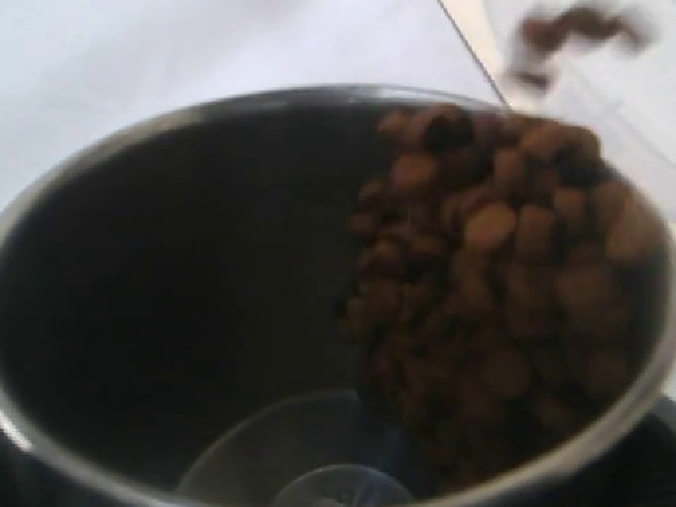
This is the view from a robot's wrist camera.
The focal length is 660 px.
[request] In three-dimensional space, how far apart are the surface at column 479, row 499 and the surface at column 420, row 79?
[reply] 15.8 inches
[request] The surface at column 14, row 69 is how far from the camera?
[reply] 16.4 inches
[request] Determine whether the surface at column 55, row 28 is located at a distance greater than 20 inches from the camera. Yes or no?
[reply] no
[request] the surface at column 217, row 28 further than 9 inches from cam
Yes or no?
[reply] yes
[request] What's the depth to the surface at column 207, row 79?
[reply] 16.4 inches
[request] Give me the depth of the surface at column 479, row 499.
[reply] 2.7 inches
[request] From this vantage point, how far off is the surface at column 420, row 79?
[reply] 17.4 inches
